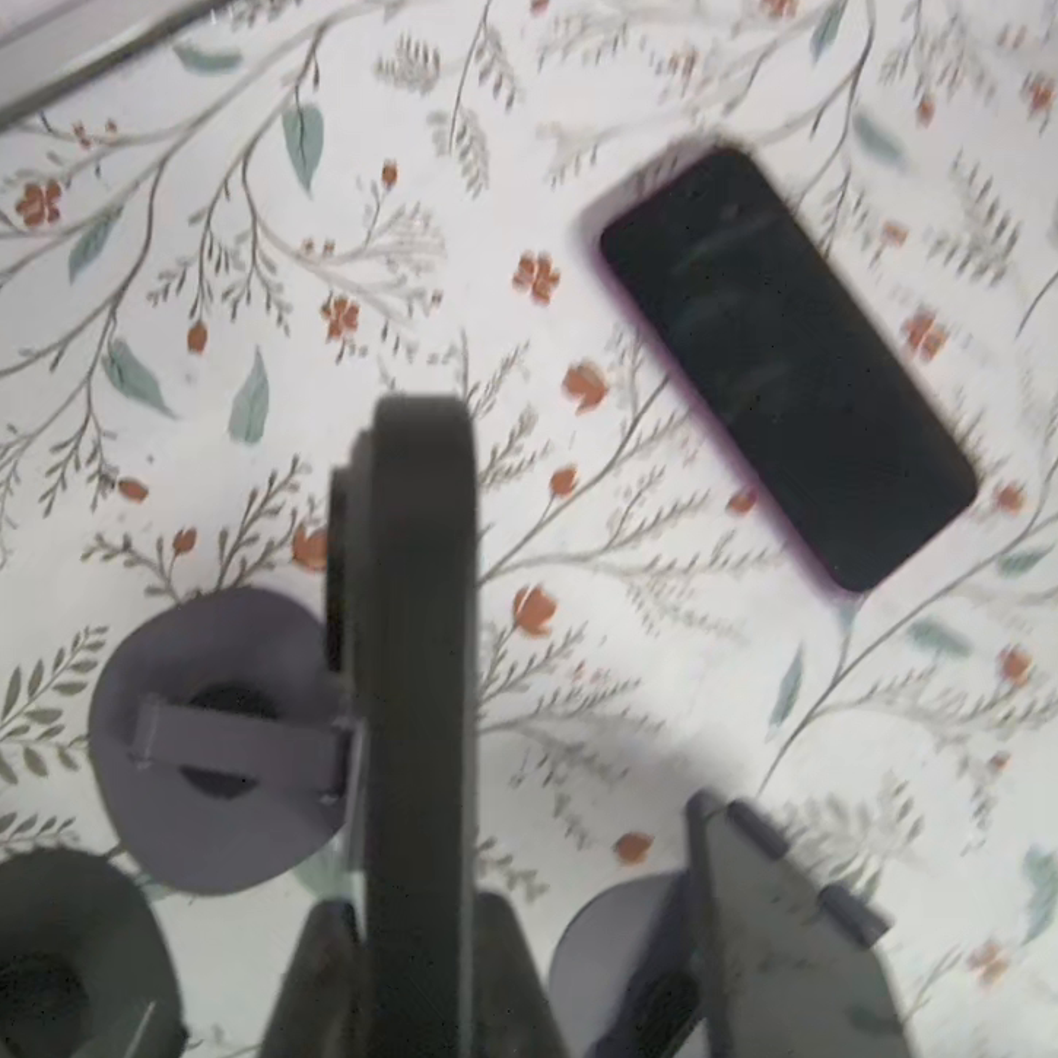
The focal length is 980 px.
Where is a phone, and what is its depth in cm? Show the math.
Position in the image: (730, 282)
Edges: (661, 186), (919, 548)
Size in pixels = sqrt((919 - 661)**2 + (548 - 186)**2) = 445 px
Real size ~ 14.5 cm
Distance = focal length * real size / size in pixels = 980 * 14.5 / 445 = 31.9 cm
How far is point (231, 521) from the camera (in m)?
0.321
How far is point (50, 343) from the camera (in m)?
0.328
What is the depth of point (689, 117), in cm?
36.4
